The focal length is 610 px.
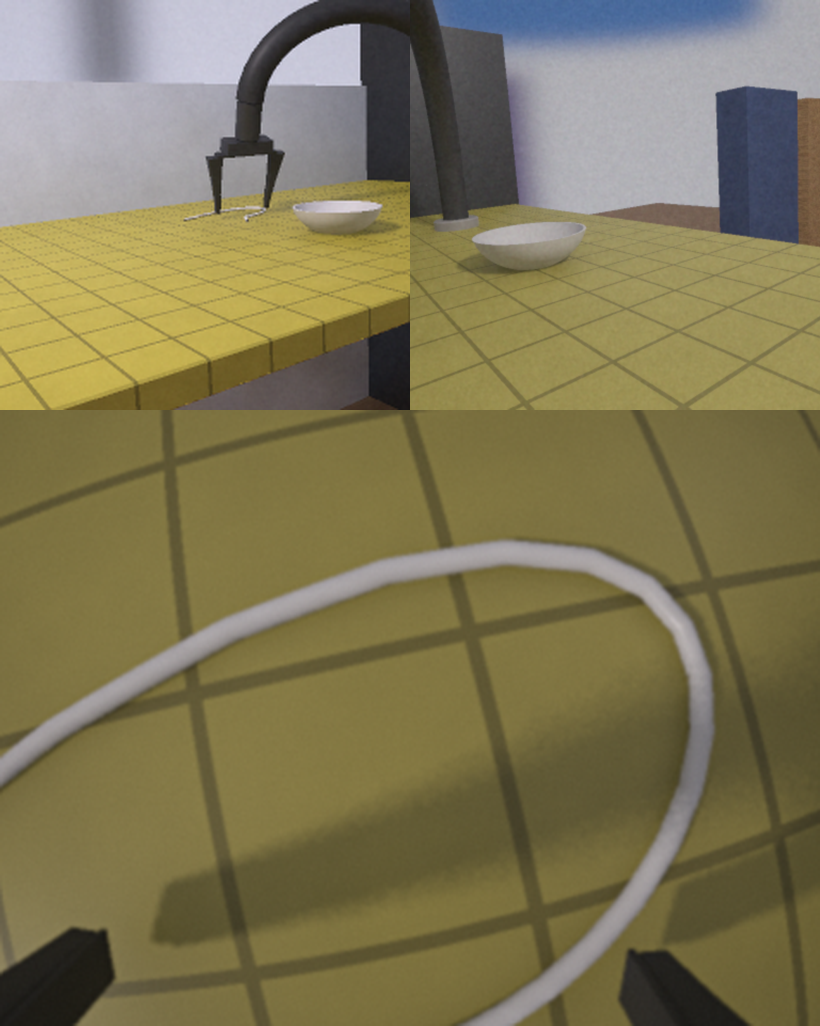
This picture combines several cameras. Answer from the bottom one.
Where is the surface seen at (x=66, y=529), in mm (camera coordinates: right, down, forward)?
(-85, -47, 129)

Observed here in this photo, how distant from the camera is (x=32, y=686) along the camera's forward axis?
12.3 centimetres

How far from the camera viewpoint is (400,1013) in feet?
0.371

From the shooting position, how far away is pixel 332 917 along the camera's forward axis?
11.6 cm

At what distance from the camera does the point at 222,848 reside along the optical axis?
0.387 ft

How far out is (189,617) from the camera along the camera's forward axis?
0.413ft

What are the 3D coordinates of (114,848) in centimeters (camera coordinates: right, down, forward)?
(-6.3, 2.8, 11.7)

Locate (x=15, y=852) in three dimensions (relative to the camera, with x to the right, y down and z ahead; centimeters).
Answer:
(-9.0, 3.2, 11.7)

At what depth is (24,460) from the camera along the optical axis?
133mm

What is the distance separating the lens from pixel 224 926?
11.5 centimetres

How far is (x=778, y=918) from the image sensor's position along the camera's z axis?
117mm

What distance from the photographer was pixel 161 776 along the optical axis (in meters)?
0.120

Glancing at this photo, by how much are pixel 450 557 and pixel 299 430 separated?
51 millimetres
